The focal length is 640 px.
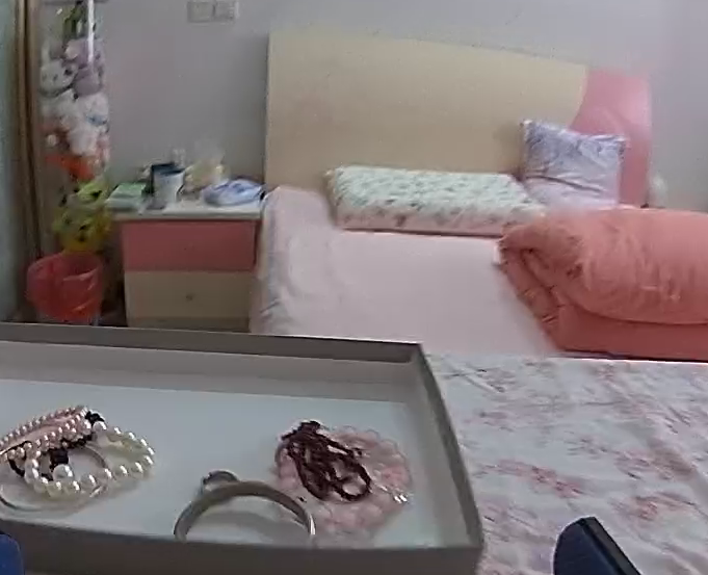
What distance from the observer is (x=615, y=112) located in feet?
7.58

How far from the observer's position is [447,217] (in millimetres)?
1902

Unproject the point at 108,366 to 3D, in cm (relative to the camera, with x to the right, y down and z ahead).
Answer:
(-17.5, 5.5, 43.3)

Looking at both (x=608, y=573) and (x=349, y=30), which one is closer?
(x=608, y=573)

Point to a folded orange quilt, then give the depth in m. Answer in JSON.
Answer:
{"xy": [656, 284], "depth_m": 1.198}

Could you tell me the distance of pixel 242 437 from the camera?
0.38 m

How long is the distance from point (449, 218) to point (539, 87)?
2.523 feet

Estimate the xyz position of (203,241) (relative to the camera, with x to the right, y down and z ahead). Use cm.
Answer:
(-47.5, -14.9, 199.7)

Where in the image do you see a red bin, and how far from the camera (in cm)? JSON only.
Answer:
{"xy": [69, 284], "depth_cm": 187.9}

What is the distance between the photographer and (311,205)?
6.883ft

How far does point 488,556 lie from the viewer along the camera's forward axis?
0.30 meters

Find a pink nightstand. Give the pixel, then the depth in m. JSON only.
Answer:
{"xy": [188, 268], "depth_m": 2.022}

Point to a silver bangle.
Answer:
(245,507)

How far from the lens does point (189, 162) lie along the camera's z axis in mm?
2262

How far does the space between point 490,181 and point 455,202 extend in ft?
0.98

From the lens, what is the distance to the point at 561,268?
132.3cm

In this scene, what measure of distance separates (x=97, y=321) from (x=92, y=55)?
897 mm

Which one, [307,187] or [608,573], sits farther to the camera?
[307,187]

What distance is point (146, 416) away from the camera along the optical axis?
39.0 cm

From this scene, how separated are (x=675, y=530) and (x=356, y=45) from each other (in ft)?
6.83

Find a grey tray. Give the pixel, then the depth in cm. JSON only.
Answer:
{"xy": [147, 565], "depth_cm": 25.2}

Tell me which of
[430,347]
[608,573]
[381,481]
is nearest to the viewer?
[608,573]
